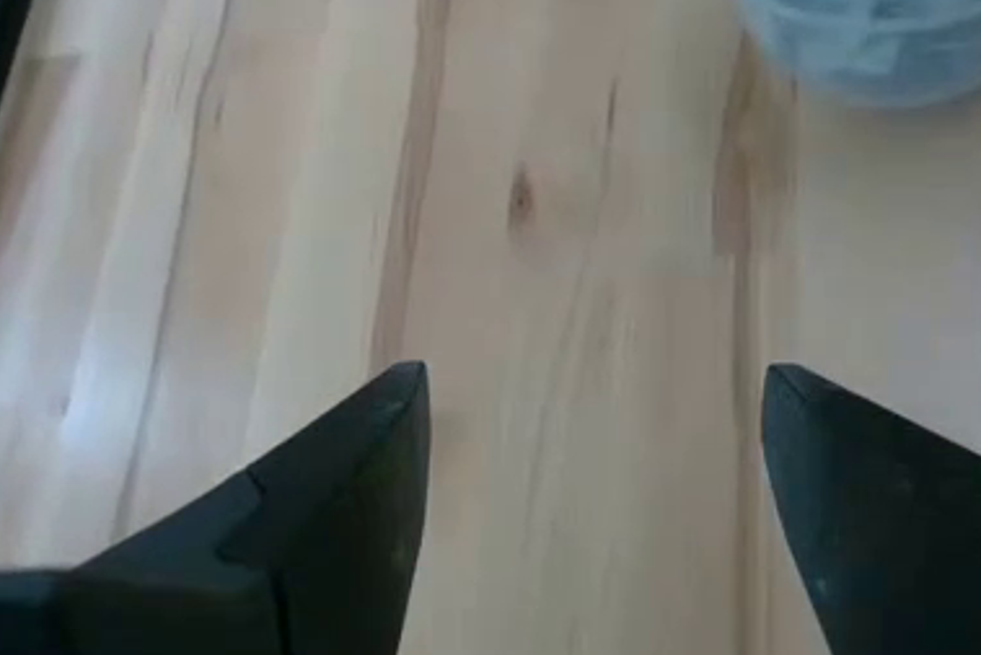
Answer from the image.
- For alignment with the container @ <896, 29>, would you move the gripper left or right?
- Right
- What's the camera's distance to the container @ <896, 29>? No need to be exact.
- Around 173 millimeters
